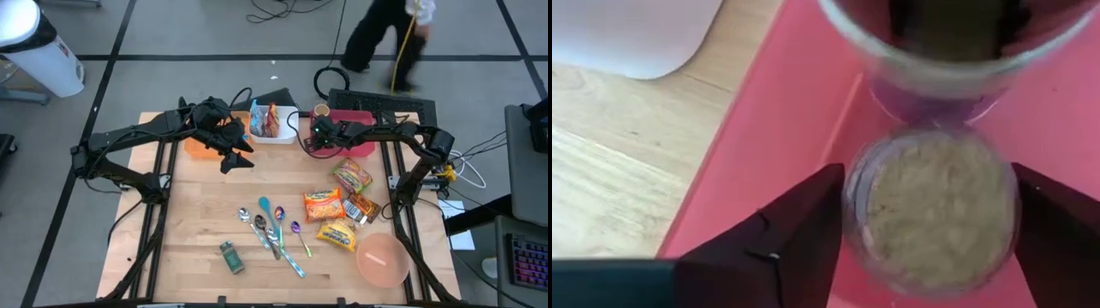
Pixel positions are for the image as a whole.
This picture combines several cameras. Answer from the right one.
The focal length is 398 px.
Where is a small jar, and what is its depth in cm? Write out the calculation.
Pixel: (933, 209)
Endpoints: (844, 215), (1021, 206)
Size in pixels = sqrt((1021 - 844)**2 + (215 - 206)**2) = 177 px
Physical size ~ 3.8 cm
Depth = focal length * physical size / size in pixels = 398 * 3.8 / 177 = 8.5 cm
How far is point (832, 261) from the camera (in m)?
0.091
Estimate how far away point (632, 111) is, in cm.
15.0
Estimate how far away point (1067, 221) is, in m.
0.073
